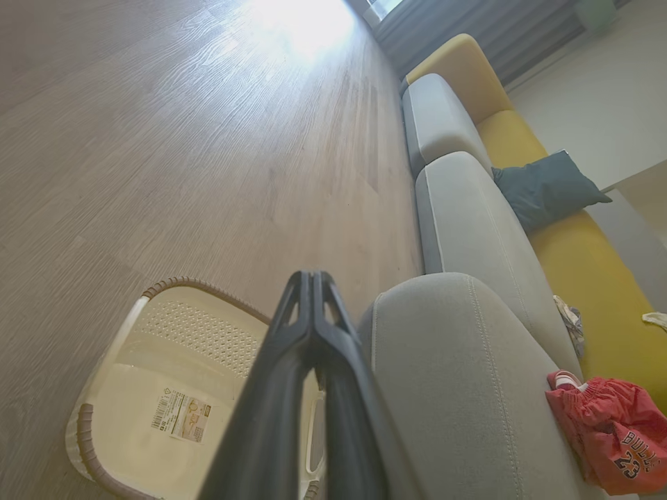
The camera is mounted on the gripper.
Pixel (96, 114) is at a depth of 576 millimeters.
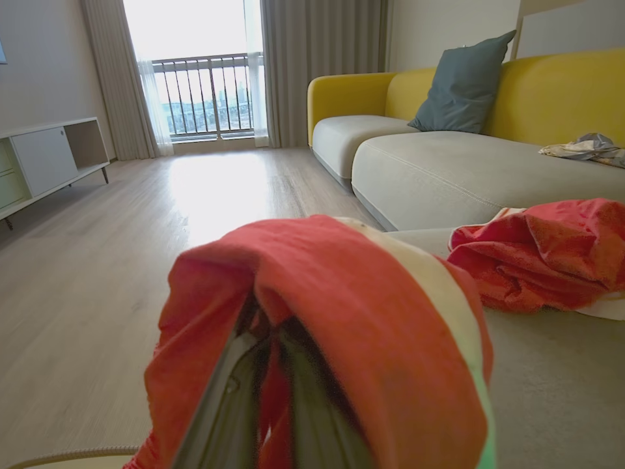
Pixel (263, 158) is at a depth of 2919 millimeters.
